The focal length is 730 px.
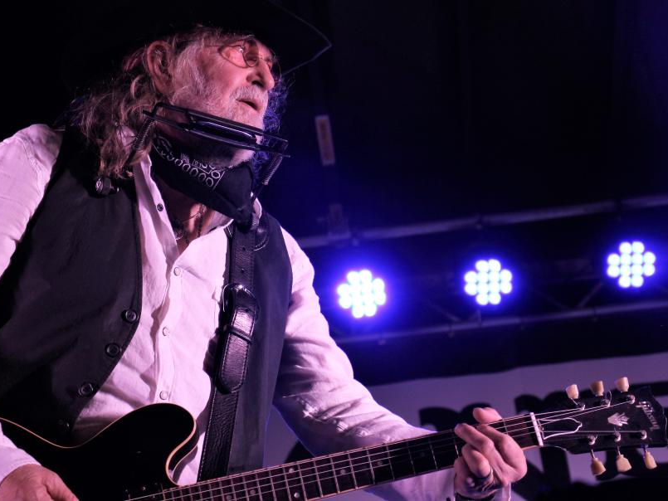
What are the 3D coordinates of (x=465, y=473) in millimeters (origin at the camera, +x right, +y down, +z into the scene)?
(369, 623, 2039)

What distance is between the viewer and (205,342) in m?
2.32

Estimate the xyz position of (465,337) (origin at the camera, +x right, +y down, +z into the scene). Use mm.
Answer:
(927, 613, 5155)

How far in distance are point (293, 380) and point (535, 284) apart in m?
2.73

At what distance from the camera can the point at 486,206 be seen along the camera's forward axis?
205 inches

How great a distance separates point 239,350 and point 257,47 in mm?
1215

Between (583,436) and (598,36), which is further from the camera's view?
(598,36)

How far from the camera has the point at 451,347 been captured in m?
5.19

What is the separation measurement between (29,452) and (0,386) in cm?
22

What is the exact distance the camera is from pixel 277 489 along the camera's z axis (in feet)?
6.84

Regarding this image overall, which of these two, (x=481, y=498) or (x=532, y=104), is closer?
(x=481, y=498)

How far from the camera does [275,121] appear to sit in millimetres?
3471

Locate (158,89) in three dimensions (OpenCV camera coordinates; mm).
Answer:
(-652, -595, 2704)

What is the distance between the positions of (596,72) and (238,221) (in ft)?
10.4

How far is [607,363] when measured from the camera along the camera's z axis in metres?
5.10

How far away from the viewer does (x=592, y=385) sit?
7.32 feet

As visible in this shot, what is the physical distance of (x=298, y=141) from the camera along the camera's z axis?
491 centimetres

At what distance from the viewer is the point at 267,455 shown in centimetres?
506

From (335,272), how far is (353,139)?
911 mm

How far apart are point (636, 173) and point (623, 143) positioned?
25cm

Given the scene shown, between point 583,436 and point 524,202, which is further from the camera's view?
point 524,202
